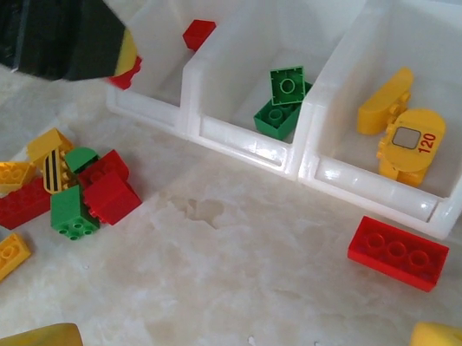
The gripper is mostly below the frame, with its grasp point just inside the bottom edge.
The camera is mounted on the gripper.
1. How far left or right of the fingertips is the long red lego at column 398, row 251 (cm)?
11.4 centimetres to the right.
2. How much reach is still needed along the approach axis to get level with the long red lego at column 398, row 251 (cm)?
14.4 centimetres.
